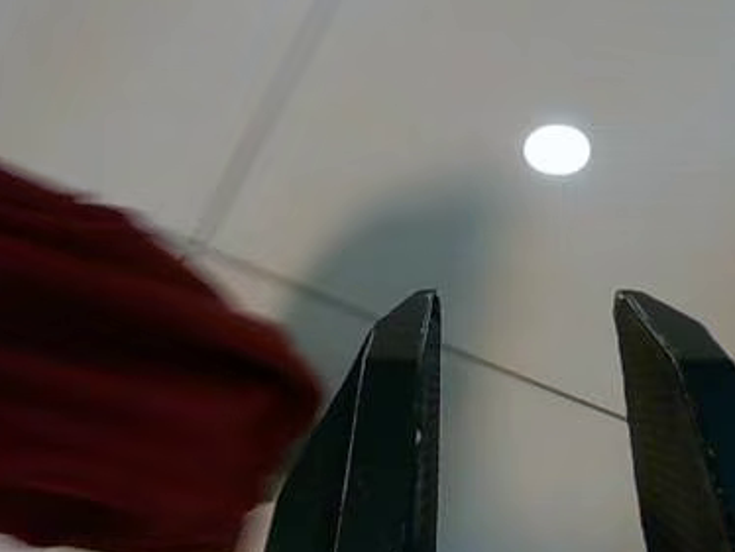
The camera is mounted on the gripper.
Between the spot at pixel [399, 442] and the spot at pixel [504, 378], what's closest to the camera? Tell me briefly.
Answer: The spot at pixel [399, 442] is nearer the lens.
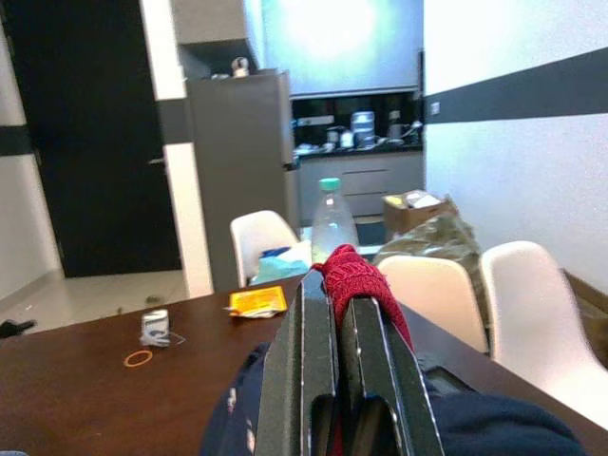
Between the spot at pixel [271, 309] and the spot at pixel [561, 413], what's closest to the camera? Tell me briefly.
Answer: The spot at pixel [561, 413] is nearer the lens.
